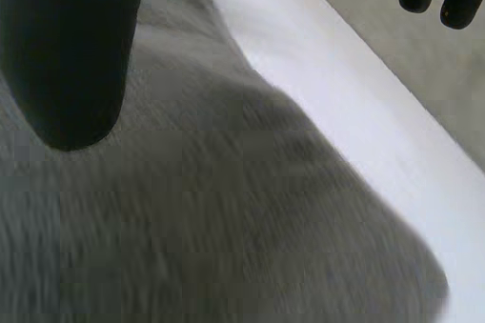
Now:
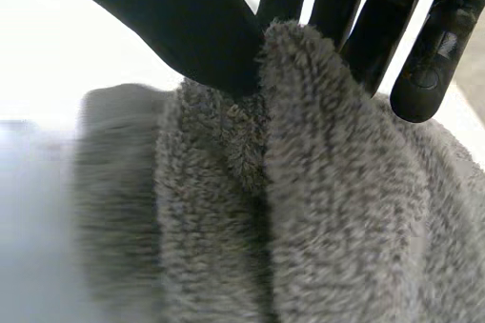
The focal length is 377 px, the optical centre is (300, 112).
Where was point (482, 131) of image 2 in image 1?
out of view
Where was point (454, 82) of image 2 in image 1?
out of view
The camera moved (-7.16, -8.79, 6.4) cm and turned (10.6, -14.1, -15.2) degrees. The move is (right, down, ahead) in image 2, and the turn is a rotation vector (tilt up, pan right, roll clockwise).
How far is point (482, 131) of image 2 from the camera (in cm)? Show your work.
Same point in image 1: out of view, so can't triangulate
Depth ≈ 68.2 cm
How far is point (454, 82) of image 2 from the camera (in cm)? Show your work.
Same point in image 1: out of view, so can't triangulate
Depth ≈ 79.9 cm
